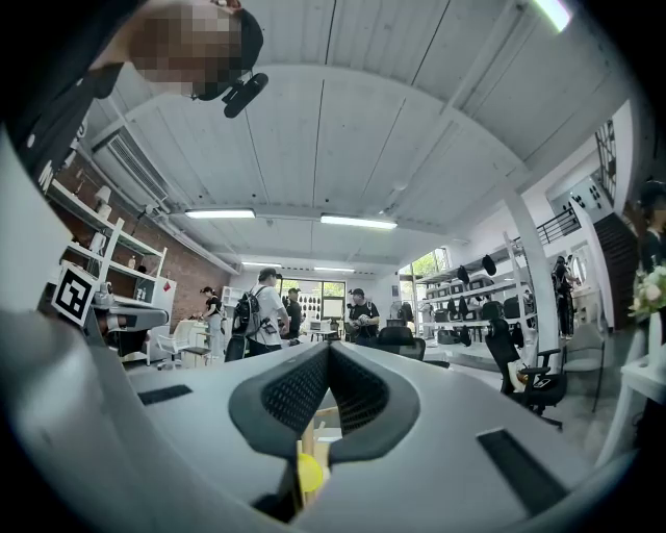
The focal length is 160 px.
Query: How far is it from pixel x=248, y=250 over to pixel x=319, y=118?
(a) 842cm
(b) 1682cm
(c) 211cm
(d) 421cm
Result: d
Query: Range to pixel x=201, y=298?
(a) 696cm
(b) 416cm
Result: b
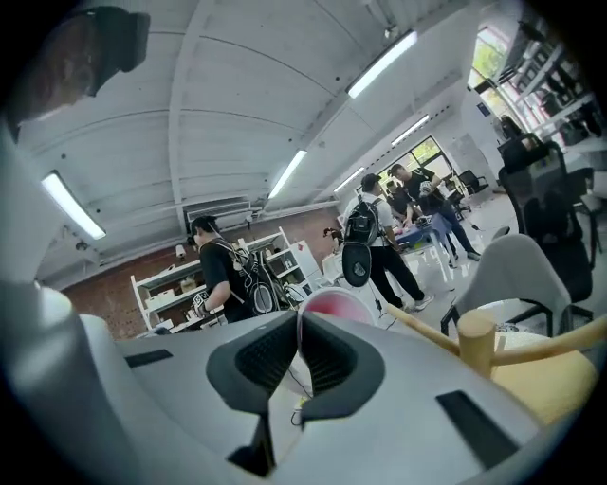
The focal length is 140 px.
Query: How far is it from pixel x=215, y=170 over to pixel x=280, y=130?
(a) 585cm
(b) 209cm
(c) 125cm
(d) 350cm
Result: c
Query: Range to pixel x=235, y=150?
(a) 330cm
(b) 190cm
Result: b
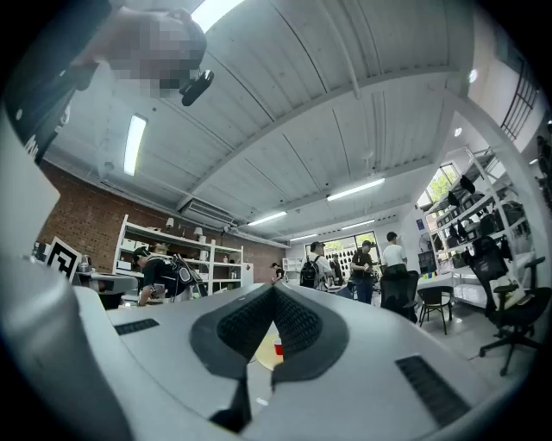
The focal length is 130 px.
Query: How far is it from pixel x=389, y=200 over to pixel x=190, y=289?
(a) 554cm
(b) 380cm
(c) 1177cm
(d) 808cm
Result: a
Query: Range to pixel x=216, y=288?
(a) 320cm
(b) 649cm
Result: a
